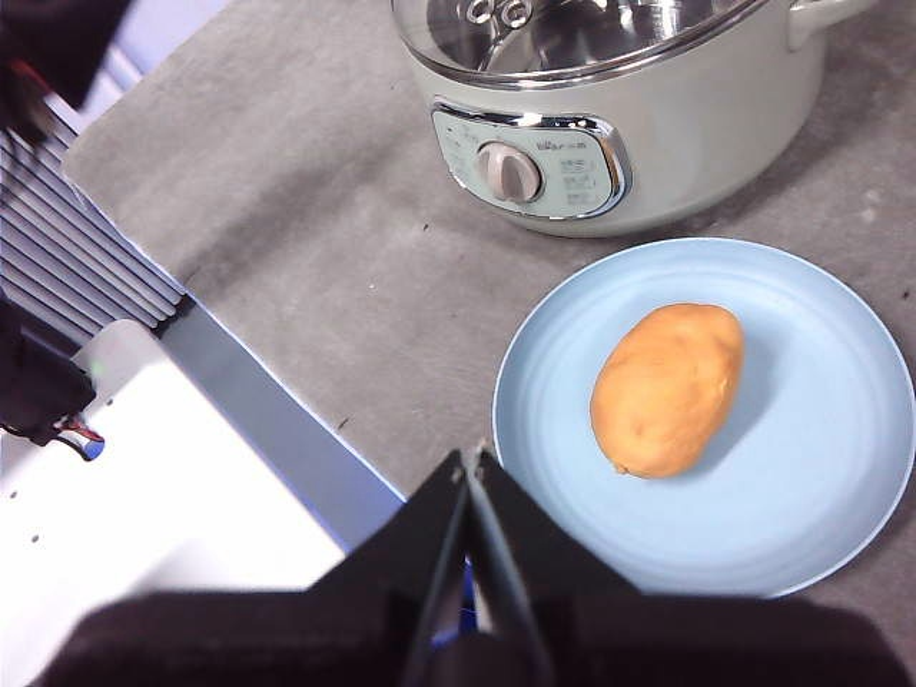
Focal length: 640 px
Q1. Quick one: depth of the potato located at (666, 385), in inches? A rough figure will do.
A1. 12 in.

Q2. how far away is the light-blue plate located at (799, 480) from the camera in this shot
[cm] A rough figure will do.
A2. 31 cm.

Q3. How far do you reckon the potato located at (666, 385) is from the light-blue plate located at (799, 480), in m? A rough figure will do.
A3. 0.08 m.

